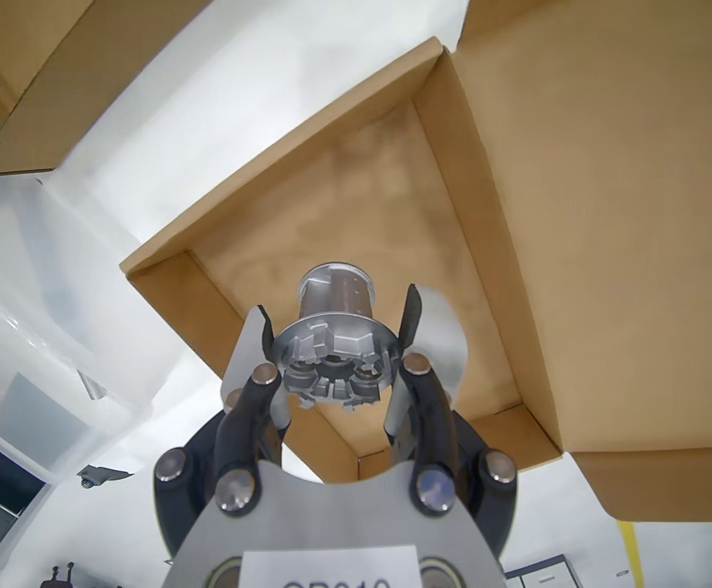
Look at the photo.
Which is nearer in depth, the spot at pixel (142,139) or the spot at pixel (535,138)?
The spot at pixel (535,138)
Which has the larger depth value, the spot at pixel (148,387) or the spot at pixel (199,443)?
The spot at pixel (148,387)
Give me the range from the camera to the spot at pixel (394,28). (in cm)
Approximately 15.6 cm
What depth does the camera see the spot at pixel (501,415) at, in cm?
Approximately 27.6 cm
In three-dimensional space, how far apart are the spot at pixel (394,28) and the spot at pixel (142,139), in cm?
Approximately 19.5 cm
